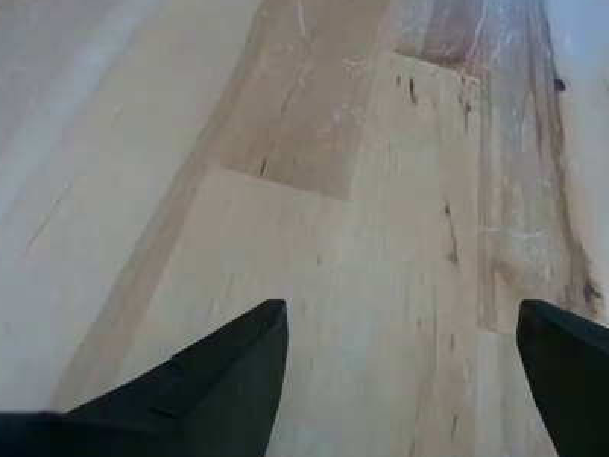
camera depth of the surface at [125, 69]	0.17 m
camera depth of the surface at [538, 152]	0.18 m
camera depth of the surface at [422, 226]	0.15 m
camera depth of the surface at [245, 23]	0.19 m
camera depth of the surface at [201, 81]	0.17 m
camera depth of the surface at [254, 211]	0.15 m
